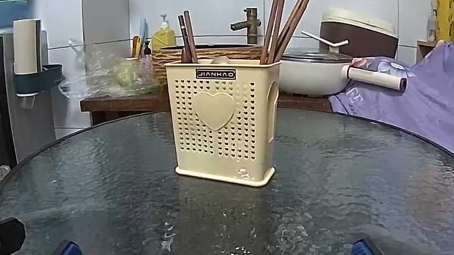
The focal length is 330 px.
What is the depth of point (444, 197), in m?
0.37
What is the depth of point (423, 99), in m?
0.77
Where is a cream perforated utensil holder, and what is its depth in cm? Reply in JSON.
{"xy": [222, 105], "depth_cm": 40.9}
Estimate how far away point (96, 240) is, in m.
0.32
